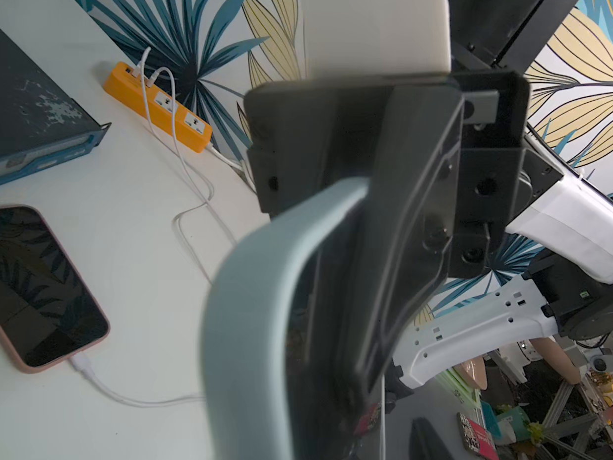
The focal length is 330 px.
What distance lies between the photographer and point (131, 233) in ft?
1.469

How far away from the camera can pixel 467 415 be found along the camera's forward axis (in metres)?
0.780

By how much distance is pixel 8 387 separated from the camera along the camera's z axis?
29.5 cm

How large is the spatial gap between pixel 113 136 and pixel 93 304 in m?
0.255

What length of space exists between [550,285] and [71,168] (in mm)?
581

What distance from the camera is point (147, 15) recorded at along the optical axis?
2.128ft

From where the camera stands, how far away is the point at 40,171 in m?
0.415

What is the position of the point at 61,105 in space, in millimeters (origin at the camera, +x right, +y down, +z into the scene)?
(-277, -133, 428)

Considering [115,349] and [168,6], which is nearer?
[115,349]

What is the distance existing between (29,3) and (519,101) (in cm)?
69.7

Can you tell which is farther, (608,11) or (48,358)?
(608,11)

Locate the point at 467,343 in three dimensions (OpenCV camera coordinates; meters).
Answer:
(0.199, 0.131, 0.382)

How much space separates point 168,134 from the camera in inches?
23.59

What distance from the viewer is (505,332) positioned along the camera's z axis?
36.1 centimetres

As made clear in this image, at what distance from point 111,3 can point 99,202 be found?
41.9cm

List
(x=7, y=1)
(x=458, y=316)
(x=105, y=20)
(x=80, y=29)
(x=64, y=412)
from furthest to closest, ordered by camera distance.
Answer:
1. (x=105, y=20)
2. (x=80, y=29)
3. (x=7, y=1)
4. (x=458, y=316)
5. (x=64, y=412)

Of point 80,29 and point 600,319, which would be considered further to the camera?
point 80,29

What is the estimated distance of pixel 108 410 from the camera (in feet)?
1.074

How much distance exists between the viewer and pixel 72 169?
44.4 cm

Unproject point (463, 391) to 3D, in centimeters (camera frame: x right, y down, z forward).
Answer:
(42.3, 40.5, 83.0)

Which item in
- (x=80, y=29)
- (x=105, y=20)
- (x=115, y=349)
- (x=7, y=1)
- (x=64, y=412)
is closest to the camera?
(x=64, y=412)

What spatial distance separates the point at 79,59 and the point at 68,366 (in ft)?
1.432

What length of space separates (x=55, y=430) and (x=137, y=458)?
7.0 cm
